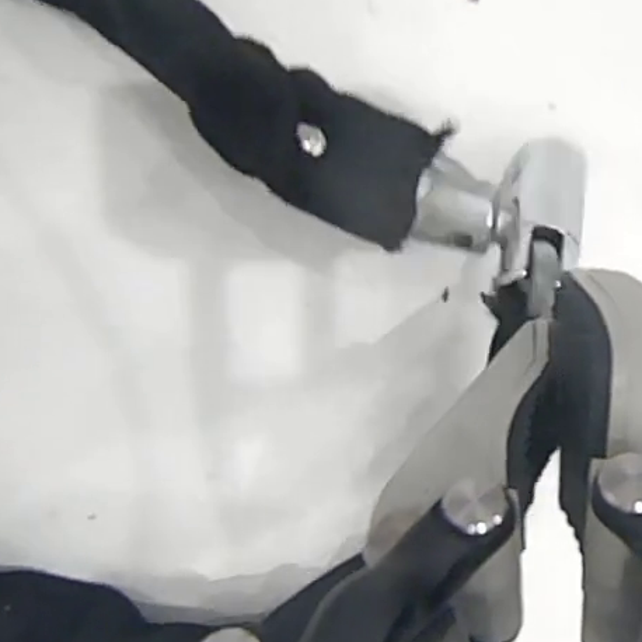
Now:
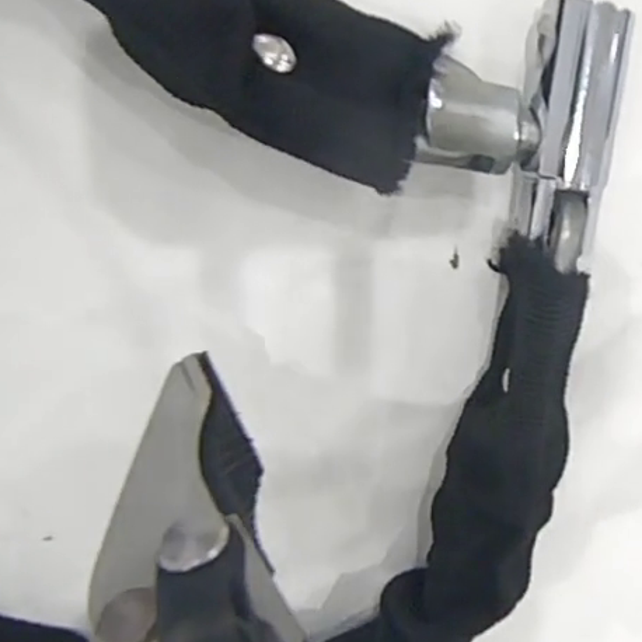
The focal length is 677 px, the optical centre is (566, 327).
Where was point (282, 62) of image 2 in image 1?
[317, 147]
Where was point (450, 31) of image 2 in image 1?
[450, 127]
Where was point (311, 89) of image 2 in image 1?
[338, 168]
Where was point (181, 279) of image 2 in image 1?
[221, 302]
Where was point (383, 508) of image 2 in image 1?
[372, 497]
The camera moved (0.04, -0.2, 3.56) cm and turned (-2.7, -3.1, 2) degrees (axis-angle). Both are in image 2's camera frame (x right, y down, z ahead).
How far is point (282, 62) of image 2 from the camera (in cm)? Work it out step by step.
Same point in image 1: (317, 147)
Lens distortion: small
Without the rotation = (317, 147) rotated by (2.7, 3.1, -2) degrees = (348, 124)
Shift in x = 348 - 282 = 66 px
Pixels from centre = 348 - 566 = -218 px
Depth = (focal length * move right - pixels from centre * move ahead) / shift = (677 * 0.04 - (-218) * 3.56) / 66 = (27.08 - (-776.08)) / 66 = 803.16 / 66 = 12.2 cm
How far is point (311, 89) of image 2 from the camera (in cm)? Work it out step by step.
Same point in image 1: (338, 168)
Lens distortion: small
Without the rotation = (338, 168) rotated by (2.7, 3.1, -2) degrees = (370, 144)
Shift in x = 370 - 311 = 59 px
Pixels from centre = 370 - 566 = -196 px
Depth = (focal length * move right - pixels from centre * move ahead) / shift = (677 * 0.04 - (-196) * 3.56) / 59 = (27.08 - (-697.76)) / 59 = 724.84 / 59 = 12.3 cm
